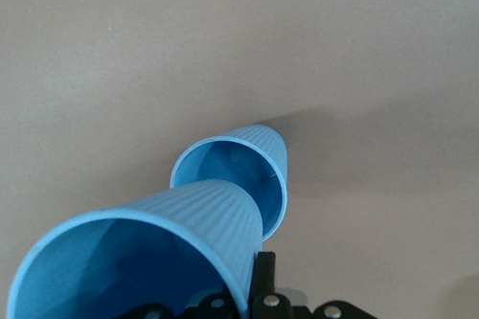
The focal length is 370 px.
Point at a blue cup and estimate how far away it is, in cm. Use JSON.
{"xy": [171, 247], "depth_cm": 21.0}
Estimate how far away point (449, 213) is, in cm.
34.4
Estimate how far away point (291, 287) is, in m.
0.392
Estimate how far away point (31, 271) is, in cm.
12.9
